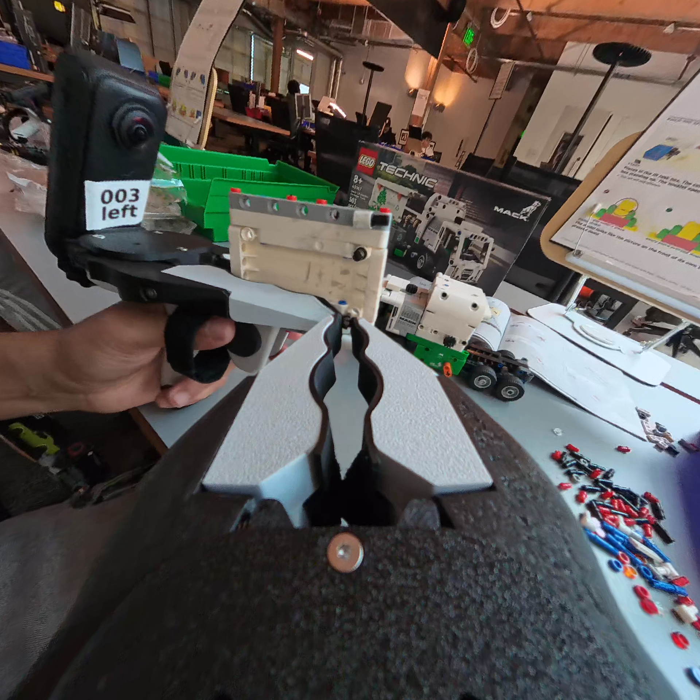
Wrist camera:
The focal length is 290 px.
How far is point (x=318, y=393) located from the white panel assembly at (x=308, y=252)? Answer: about 9.9 centimeters
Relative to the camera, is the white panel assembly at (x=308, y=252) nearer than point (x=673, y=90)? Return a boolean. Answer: true
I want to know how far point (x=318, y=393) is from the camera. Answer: about 8.9 centimeters
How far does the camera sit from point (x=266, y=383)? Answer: about 9.3 centimeters
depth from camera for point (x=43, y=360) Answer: about 18.2 centimeters
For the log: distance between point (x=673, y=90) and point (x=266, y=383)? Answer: about 807.8 centimeters
